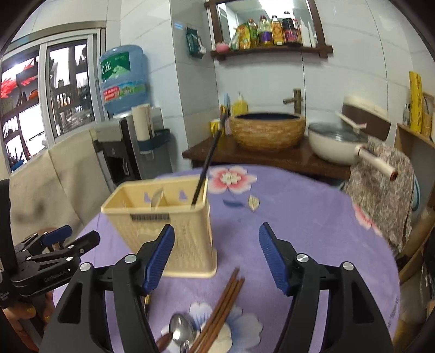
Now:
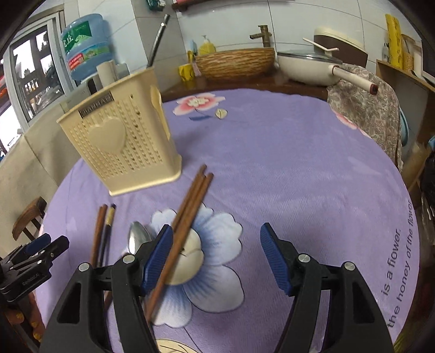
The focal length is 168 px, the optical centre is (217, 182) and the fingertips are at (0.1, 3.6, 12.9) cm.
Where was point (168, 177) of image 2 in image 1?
[205, 273]
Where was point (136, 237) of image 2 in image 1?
[178, 326]
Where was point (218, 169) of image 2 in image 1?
[249, 273]
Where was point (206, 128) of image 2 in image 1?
[239, 221]
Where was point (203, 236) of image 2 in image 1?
[232, 330]
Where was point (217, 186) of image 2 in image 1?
[247, 289]
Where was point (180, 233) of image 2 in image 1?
[216, 327]
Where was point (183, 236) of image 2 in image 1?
[218, 329]
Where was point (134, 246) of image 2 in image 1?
[178, 334]
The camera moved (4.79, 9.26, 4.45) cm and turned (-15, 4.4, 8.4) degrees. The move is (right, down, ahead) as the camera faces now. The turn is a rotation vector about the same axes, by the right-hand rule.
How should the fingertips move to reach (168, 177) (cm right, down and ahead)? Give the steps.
Same point in image 1: (205, 273)
Lens distortion: too large to triangulate
Estimated depth ≈ 23.3 cm
Right of the camera = (x − centre x) × depth / focal length = (168 − 217) × 23.3 / 168 = -6.8 cm
Down from the camera = (y − centre y) × depth / focal length = (177 − 182) × 23.3 / 168 = -0.7 cm
From the fingertips = (right, down, depth) − fingertips = (-6.8, -0.7, 23.3) − (0.1, 3.6, 12.9) = (-6.9, -4.3, 10.4) cm
Is that point where the fingertips would close? no
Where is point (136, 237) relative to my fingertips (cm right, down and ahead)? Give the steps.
Same point in image 1: (178, 326)
Lens distortion: too large to triangulate
Estimated depth ≈ 15.5 cm
Right of the camera ≈ -8.6 cm
Down from the camera ≈ 5.7 cm
From the fingertips = (right, down, depth) − fingertips = (-8.6, 5.7, 15.5) − (0.1, 3.6, 12.9) = (-8.7, 2.1, 2.6) cm
Is that point where the fingertips would close? no
